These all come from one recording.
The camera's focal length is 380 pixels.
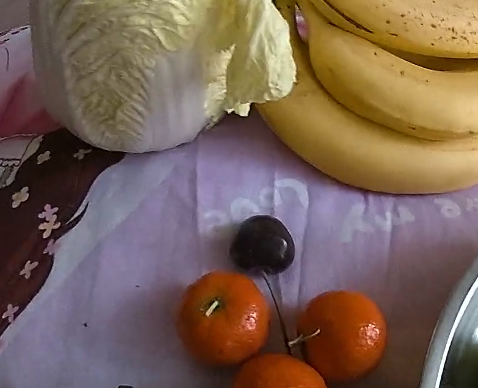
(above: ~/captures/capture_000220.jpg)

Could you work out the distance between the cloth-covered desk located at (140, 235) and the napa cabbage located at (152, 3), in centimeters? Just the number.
10.7
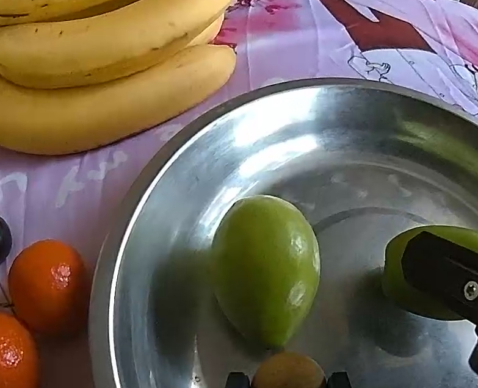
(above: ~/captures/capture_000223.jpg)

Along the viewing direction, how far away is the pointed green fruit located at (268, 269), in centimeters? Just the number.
12.0
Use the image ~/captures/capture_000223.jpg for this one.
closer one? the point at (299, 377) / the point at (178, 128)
point at (299, 377)
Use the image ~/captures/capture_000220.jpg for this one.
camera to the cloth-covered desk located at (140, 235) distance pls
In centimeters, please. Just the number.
17.8
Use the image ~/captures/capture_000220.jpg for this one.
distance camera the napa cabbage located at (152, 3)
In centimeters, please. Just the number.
11.7
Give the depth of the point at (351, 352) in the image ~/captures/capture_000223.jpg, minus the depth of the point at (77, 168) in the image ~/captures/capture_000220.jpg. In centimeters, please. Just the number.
-7.6
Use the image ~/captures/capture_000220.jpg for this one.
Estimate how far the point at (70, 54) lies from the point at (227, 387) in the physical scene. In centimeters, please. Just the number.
15.2
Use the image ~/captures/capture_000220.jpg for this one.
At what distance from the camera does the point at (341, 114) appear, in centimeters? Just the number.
18.1
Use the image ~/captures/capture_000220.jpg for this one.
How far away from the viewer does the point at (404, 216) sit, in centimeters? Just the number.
18.6
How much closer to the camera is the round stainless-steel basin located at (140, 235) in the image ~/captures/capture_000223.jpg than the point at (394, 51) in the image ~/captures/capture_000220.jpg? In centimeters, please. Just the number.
4.0
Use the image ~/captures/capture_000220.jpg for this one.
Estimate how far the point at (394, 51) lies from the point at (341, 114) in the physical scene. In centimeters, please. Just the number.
4.5
